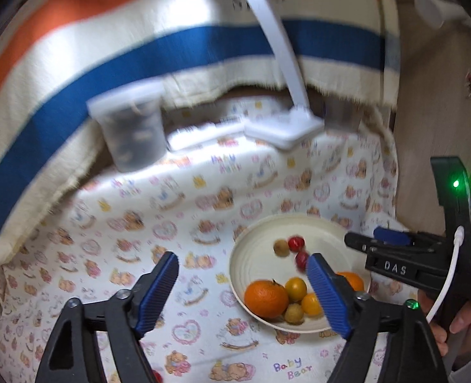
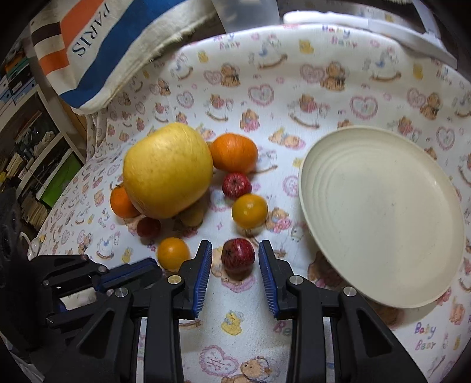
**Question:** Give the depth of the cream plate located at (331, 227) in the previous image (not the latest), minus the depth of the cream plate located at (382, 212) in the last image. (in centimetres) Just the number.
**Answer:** 16.0

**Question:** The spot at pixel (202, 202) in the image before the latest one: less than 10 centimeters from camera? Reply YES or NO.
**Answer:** NO.

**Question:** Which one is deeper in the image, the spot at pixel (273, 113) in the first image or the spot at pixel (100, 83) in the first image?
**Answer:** spot at pixel (273, 113) in the first image

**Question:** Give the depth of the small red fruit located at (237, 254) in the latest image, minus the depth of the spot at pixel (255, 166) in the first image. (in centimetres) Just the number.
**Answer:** -13.9

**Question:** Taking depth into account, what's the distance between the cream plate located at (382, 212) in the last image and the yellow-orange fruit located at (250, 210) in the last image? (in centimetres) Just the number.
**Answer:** 12.1

